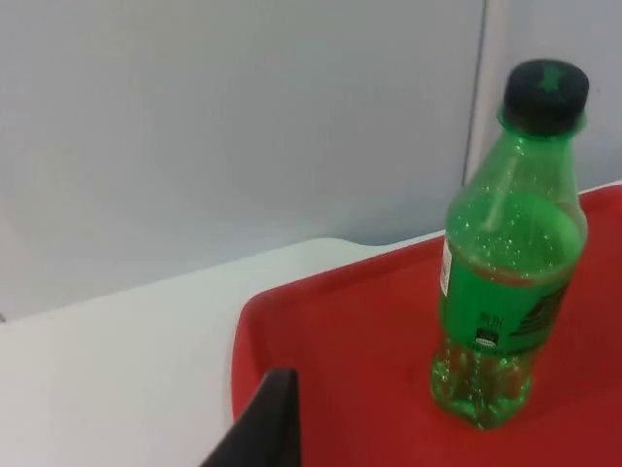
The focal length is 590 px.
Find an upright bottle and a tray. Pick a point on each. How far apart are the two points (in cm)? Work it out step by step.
Upright bottle: at (505, 264), depth ≈ 25.9 cm
Tray: at (330, 341), depth ≈ 42.6 cm
Gap across the image ≈ 9.3 cm
Depth gap = 42.6 − 25.9 = 16.7 cm
Distance = √(gap across the image² + depth gap²) = √(9.3² + 16.7²) = 19.1 cm
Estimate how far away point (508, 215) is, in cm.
25.0
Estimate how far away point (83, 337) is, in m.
0.451
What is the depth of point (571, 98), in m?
0.211
